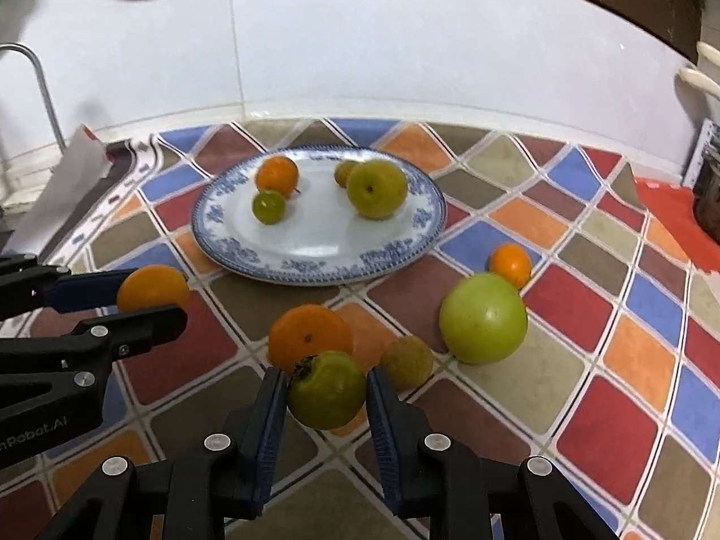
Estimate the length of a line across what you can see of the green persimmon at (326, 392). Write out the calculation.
Actual size ~ 2.8 cm
Endpoints: (326, 350), (326, 430)
Size in pixels = 430 - 350 = 80 px
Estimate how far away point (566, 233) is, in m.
0.27
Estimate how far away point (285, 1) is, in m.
0.29
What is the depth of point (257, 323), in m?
0.21
